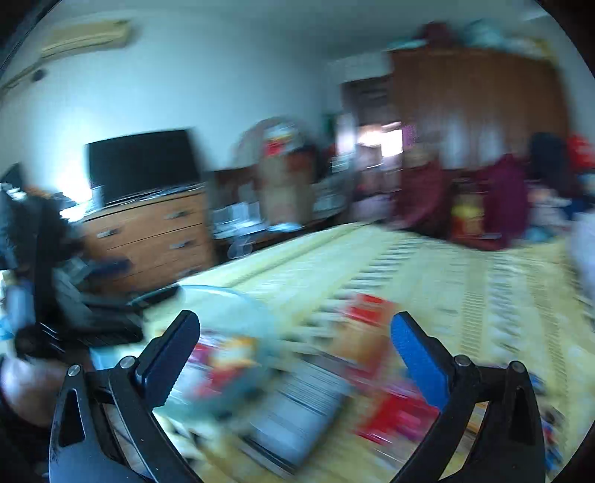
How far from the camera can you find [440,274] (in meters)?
0.765

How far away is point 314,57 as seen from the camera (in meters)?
2.176

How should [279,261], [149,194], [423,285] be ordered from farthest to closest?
1. [149,194]
2. [279,261]
3. [423,285]

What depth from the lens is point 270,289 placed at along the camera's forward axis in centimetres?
70.8

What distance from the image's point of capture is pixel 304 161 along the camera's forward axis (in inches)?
73.01

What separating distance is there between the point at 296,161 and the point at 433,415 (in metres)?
1.828

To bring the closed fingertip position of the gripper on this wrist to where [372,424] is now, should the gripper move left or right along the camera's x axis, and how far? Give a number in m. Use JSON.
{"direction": "right", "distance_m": 0.125}

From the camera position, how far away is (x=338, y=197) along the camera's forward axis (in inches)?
87.17

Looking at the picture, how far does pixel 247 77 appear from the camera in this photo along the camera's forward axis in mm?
1660

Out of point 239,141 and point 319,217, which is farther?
point 319,217

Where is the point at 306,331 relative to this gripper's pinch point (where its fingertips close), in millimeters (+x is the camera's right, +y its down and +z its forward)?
(21, 172, 404)

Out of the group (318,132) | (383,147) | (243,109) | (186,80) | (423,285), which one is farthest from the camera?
(318,132)

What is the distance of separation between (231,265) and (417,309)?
67.3 cm

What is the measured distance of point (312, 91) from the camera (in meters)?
2.269

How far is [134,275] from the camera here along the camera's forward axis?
1.004 meters

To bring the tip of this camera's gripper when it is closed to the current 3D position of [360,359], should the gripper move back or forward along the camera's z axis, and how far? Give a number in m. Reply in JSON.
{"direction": "forward", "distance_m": 0.263}

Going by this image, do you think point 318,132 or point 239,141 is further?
point 318,132

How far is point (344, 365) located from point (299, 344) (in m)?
0.119

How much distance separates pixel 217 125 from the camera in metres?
1.585

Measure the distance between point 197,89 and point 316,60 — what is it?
5.773 feet

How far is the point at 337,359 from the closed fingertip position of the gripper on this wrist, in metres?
0.376

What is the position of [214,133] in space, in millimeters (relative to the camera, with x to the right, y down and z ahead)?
(-666, -914, 1585)

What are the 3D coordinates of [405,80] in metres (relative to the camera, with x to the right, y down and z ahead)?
(1.011, -1.557, 1.520)

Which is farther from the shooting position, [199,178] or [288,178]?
[288,178]

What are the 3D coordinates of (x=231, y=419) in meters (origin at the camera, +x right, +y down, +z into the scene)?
(-0.107, 0.281, 0.280)

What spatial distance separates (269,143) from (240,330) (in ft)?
5.636

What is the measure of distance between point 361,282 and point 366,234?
530 millimetres
